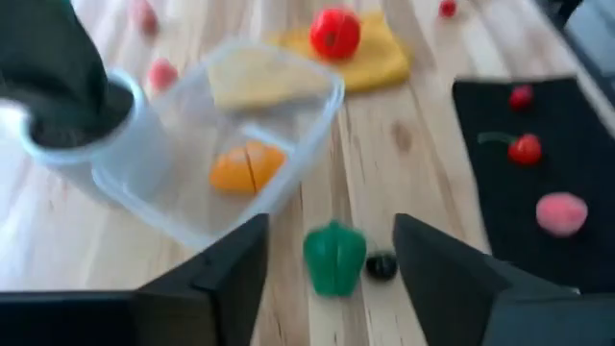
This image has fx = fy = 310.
depth from camera for pixel (295,91)
Round it.
about 0.35 m
How far is pixel (432,308) located from pixel (445,35)? Round it.
about 0.44 m
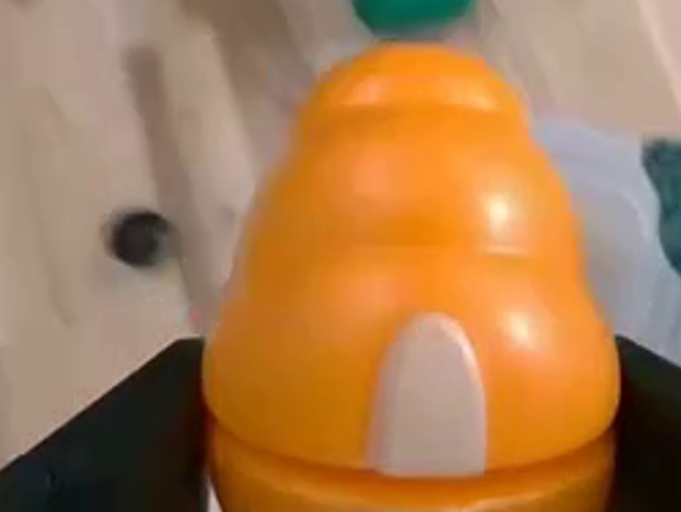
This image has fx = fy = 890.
depth from camera for pixel (124,171)
Round it.
about 0.39 m
How far is pixel (217,179) located from pixel (313,130)? Round it.
about 0.29 m
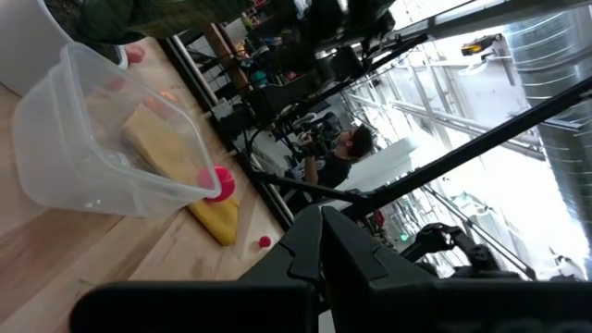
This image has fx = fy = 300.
depth from camera for pixel (241,62)
Round it.
about 1.74 m
How far is pixel (65,242) located from pixel (268,99)? Round it.
about 0.53 m
